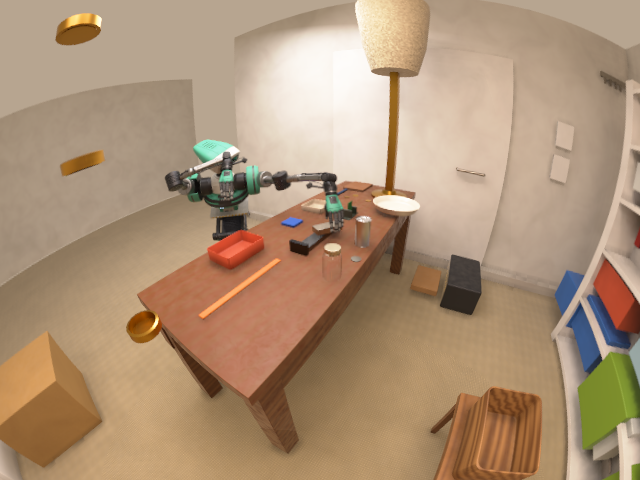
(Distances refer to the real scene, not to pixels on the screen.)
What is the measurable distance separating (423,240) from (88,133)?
224.12 inches

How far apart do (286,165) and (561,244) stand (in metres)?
3.209

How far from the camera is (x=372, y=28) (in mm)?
1121

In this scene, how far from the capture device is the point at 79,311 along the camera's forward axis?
1528mm

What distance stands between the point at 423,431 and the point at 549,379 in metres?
1.072

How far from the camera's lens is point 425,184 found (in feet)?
6.809

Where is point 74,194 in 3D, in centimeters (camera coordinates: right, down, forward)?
(-453.9, -84.1, 280.6)

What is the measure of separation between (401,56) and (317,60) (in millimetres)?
1299

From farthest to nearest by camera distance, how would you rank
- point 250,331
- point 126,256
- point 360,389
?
point 126,256 → point 360,389 → point 250,331

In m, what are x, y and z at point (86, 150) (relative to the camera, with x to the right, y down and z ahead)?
(-4.323, -1.657, 2.804)

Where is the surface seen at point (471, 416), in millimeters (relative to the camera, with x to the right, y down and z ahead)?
(552, 643, 600)

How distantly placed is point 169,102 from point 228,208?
454.2cm

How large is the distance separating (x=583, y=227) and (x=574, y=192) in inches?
14.71

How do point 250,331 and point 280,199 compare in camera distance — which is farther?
point 280,199

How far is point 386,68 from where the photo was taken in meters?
1.289

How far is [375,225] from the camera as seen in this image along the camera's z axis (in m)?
1.334

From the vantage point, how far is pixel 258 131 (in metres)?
2.872

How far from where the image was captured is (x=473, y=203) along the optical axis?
1.894m

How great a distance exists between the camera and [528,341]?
4.281ft

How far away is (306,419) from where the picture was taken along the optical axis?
1049 millimetres

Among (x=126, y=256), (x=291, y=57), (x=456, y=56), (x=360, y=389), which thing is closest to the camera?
(x=360, y=389)

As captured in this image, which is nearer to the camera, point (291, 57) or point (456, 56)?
point (456, 56)

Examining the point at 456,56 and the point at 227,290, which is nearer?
the point at 227,290
